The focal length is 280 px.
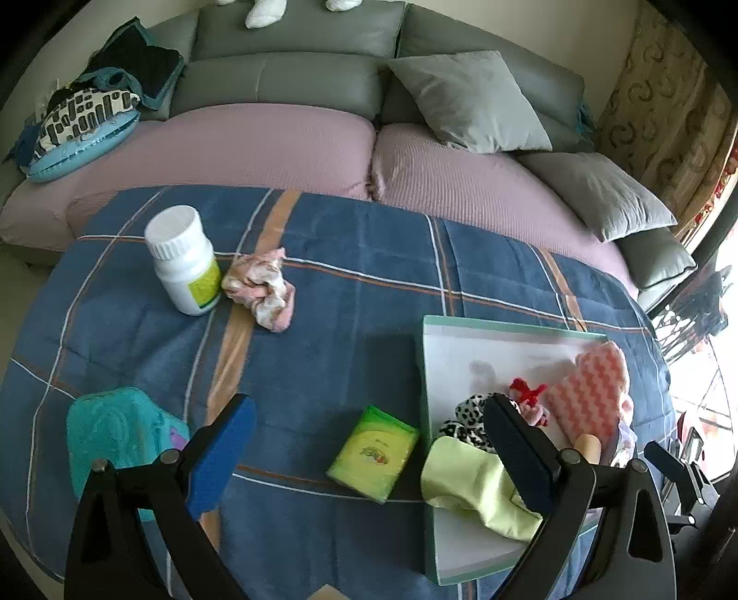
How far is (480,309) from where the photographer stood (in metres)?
0.304

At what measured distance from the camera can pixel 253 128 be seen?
0.510 meters

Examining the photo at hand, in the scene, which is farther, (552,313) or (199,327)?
(552,313)

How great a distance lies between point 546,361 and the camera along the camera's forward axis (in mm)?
279

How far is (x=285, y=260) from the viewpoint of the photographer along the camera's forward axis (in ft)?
0.955

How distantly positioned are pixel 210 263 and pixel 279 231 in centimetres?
11.3

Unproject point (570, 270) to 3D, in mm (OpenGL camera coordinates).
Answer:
(364, 83, -405)

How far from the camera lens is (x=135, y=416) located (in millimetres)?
112

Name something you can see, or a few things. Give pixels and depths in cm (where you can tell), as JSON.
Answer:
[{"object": "tray", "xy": [461, 360], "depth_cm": 26.2}, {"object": "teal pack", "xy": [115, 434]}, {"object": "pink scrunchie", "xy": [260, 288], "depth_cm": 23.4}, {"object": "white bottle", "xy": [184, 260], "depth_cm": 18.9}]

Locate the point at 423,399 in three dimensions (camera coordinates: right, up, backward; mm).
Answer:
(45, -66, -218)

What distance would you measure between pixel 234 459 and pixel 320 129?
2.256ft

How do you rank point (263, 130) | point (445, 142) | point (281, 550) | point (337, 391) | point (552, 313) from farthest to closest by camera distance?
point (445, 142) → point (263, 130) → point (552, 313) → point (337, 391) → point (281, 550)

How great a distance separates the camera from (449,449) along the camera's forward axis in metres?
0.181

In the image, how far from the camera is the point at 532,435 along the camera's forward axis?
0.253 feet

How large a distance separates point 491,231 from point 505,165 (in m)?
0.346

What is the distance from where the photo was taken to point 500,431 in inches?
3.66

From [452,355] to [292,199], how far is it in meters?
0.291

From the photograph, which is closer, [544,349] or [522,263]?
[544,349]
